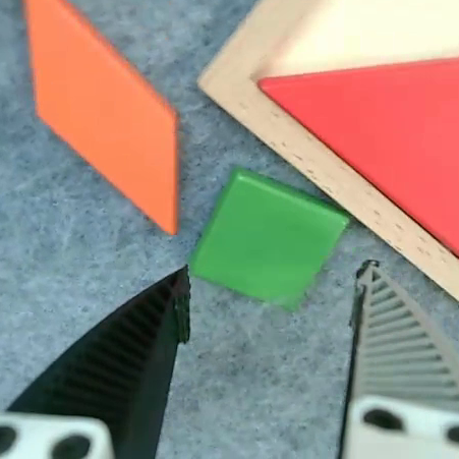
If I'm looking through this camera, how far away is the orange parallelogram in cm? 12
What is the distance between the orange parallelogram at (97, 97) and the green square at (267, 237), measured point to point in cm? 6
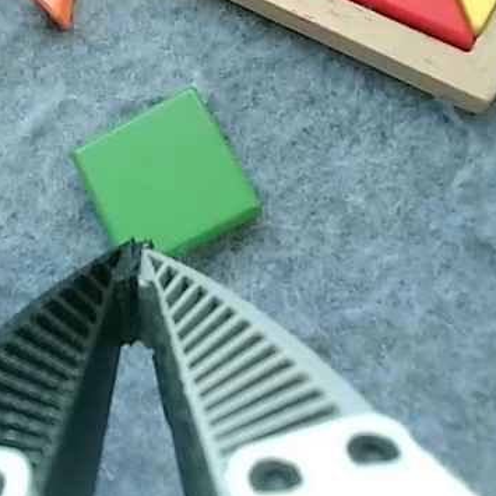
If I'm looking through this camera, how far away is the green square in cm? 15
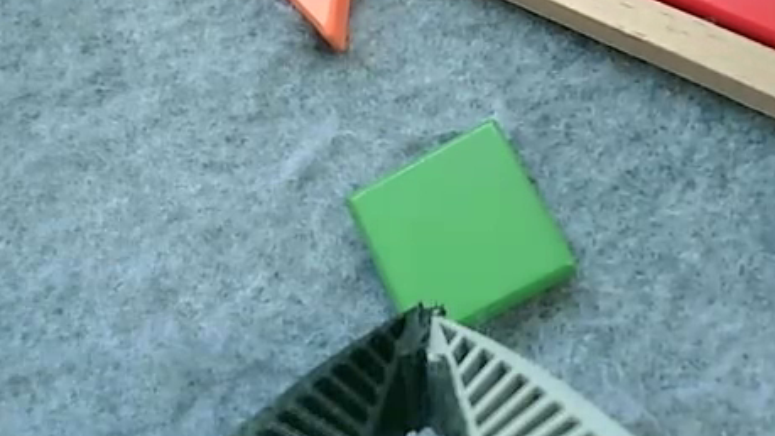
If I'm looking through this camera, how far away is the green square in cm? 15
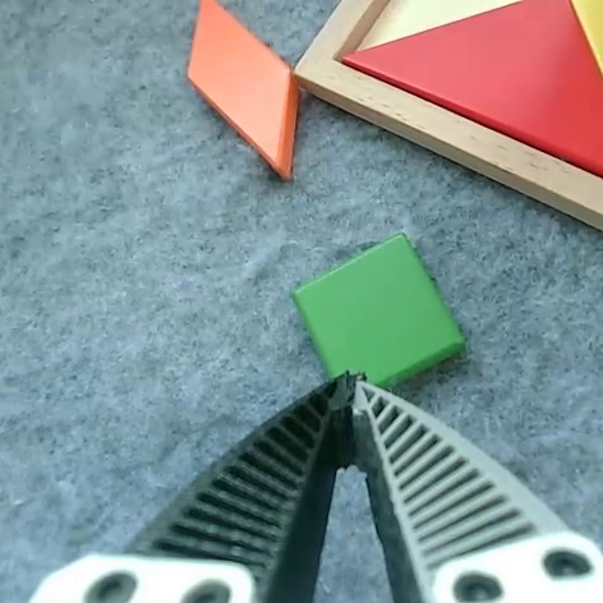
If I'm looking through this camera, how far away is the green square in cm? 15
